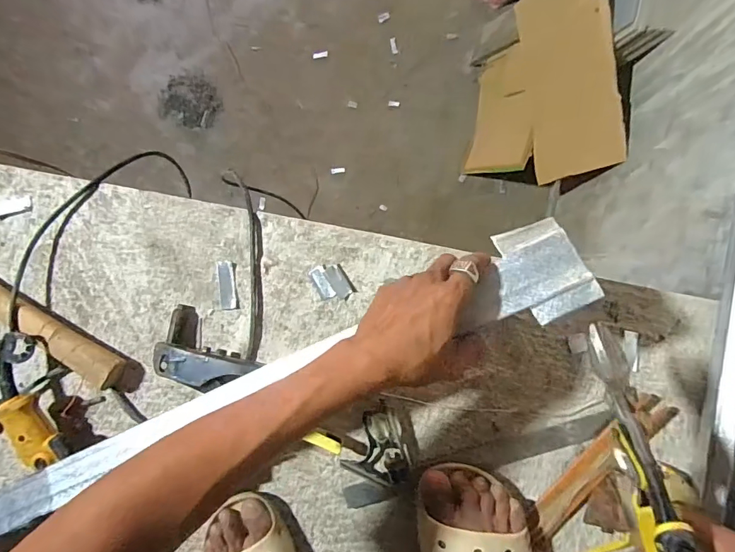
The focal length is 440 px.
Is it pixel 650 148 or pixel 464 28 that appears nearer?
pixel 650 148

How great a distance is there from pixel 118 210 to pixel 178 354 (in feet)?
0.646

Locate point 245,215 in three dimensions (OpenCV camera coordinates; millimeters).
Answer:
(-147, -72, 517)

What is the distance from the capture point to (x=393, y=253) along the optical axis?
513mm

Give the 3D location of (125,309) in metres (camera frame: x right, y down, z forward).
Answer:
(-0.299, 0.041, 0.523)

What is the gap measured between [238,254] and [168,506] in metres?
0.311

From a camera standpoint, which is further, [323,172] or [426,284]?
[323,172]

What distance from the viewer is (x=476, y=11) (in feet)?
5.244

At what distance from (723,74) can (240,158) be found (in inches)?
52.41

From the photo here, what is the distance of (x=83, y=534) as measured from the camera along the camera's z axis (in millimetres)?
237

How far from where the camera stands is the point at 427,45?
1.622 metres

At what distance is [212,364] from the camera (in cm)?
49.2

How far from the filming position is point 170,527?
0.838ft

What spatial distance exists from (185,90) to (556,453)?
67.34 inches

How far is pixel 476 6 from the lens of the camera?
1.601 m

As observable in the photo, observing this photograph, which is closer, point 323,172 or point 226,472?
point 226,472

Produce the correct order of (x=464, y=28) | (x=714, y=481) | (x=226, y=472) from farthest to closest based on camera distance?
1. (x=464, y=28)
2. (x=714, y=481)
3. (x=226, y=472)

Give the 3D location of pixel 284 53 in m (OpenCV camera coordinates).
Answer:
(-0.308, -0.813, 1.620)

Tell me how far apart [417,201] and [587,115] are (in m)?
0.610

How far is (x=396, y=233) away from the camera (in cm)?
167.3

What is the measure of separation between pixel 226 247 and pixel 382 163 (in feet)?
3.980

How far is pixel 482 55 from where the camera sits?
5.192ft

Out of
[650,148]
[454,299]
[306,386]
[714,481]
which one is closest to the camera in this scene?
[306,386]
